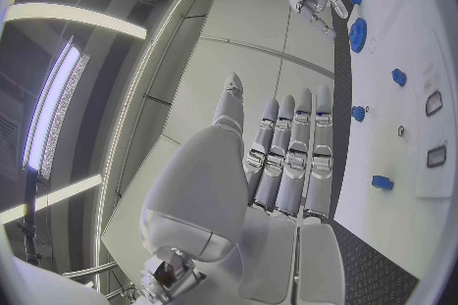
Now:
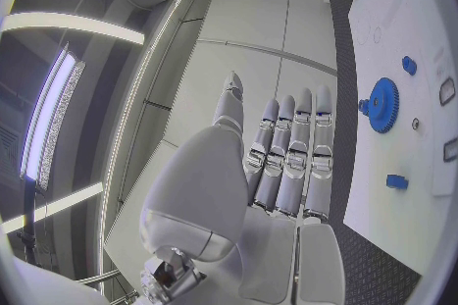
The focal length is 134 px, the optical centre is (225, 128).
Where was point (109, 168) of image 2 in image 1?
[108, 161]
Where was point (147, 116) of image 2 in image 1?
[147, 110]
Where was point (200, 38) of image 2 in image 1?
[202, 35]
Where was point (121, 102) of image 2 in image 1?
[121, 96]
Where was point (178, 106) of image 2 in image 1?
[179, 102]
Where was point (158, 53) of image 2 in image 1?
[159, 48]
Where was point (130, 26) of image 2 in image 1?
[133, 21]
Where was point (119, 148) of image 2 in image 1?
[118, 141]
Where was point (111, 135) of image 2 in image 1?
[110, 128]
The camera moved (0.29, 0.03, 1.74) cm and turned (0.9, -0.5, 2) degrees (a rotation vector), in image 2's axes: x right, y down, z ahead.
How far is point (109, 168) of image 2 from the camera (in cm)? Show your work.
Same point in image 1: (108, 161)
Lens distortion: too large to triangulate
Depth ≈ 153.3 cm
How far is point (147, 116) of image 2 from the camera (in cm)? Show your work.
Same point in image 1: (147, 110)
Lens distortion: too large to triangulate
Depth ≈ 183.7 cm
